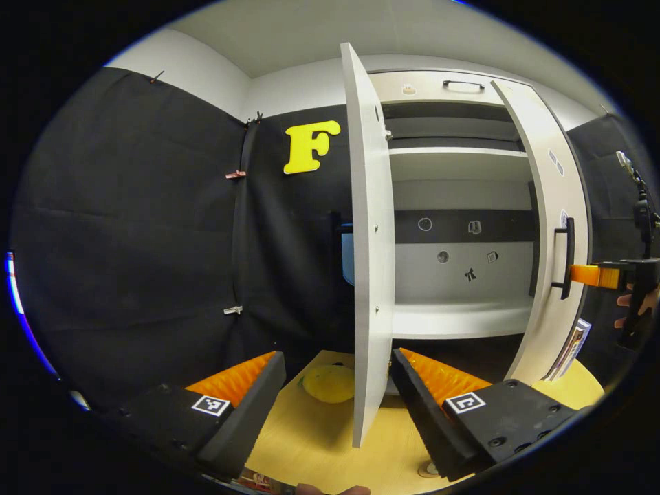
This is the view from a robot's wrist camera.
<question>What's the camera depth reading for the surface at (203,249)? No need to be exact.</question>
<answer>approximately 32 inches</answer>
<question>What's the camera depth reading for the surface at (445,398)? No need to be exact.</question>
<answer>approximately 3 inches</answer>
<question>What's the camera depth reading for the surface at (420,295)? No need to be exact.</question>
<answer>approximately 26 inches</answer>
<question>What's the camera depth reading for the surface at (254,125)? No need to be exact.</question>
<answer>approximately 42 inches</answer>
